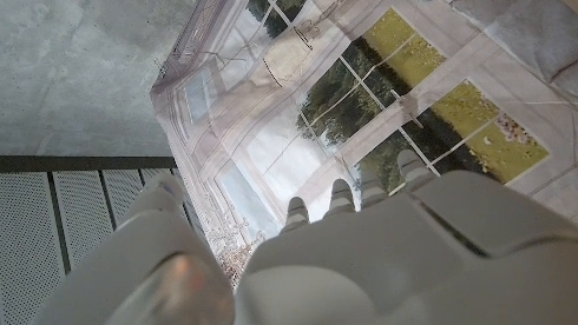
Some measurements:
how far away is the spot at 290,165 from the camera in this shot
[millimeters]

538 millimeters

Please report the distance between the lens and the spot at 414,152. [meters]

0.402 meters

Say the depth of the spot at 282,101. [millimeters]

578 millimeters

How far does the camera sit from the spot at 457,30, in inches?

16.2 inches

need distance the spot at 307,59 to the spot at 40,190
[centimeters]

122.2 centimeters

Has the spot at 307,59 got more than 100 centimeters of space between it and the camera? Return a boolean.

False

